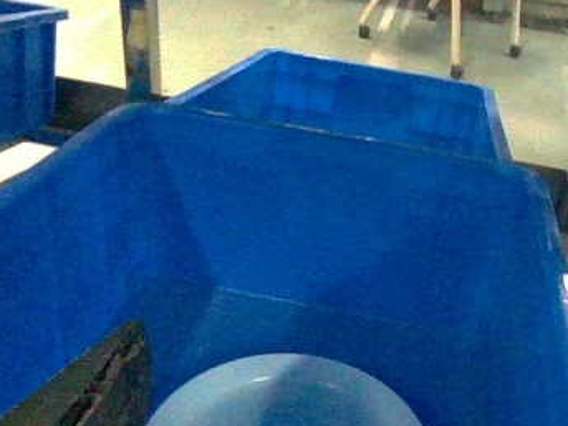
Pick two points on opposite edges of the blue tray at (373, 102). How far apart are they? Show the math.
Actual size ≈ 34.4 cm
Endpoints: (213, 76), (501, 123)
Size in the image = √((501 − 213)² + (123 − 76)²) = 292 px
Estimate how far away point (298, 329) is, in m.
0.56
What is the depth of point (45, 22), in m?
0.95
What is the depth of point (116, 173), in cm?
49.5
